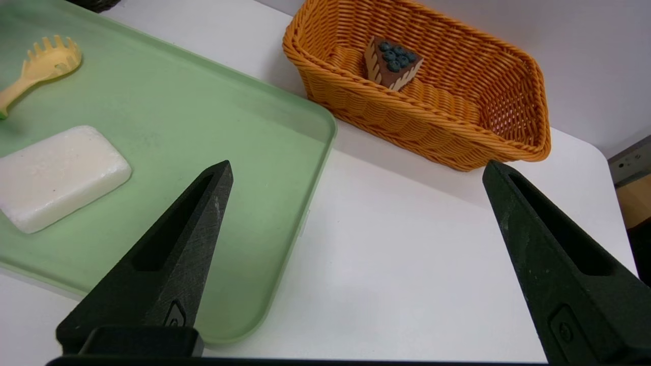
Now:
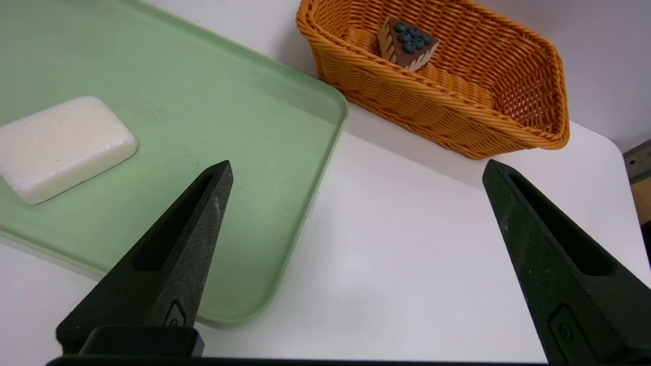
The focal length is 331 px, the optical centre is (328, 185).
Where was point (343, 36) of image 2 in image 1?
[330, 56]
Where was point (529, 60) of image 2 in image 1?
[511, 74]
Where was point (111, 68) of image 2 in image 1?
[105, 95]
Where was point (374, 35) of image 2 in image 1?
[361, 53]
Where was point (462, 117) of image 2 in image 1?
[446, 132]
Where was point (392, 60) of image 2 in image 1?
[378, 78]
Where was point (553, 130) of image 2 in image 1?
[535, 142]
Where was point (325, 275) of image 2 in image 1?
[317, 292]
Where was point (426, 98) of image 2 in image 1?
[411, 116]
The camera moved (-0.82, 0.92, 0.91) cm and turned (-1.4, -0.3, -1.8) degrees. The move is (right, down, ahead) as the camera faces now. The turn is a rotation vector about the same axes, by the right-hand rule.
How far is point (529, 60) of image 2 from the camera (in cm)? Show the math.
In image 1: (511, 74)
Lens distortion: small
With the camera's turn undone = (511, 74) rotated by (1.4, 0.3, 1.8) degrees = (518, 71)
Parallax in x = 518 - 529 = -11 px
Pixels from centre = 518 - 328 = 190 px
Depth = (focal length * move right - pixels from centre * move ahead) / parallax = (331 * (-0.82) - 190 * 0.91) / (-11) = (-271.42 - 172.9) / (-11) = -444.32 / (-11) = 40.4 cm
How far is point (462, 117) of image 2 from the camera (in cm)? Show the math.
In image 1: (446, 132)
Lens distortion: small
With the camera's turn undone = (446, 132) rotated by (1.4, 0.3, 1.8) degrees = (450, 127)
Parallax in x = 450 - 462 = -12 px
Pixels from centre = 450 - 328 = 122 px
Depth = (focal length * move right - pixels from centre * move ahead) / parallax = (331 * (-0.82) - 122 * 0.91) / (-12) = (-271.42 - 111.02) / (-12) = -382.44 / (-12) = 31.9 cm
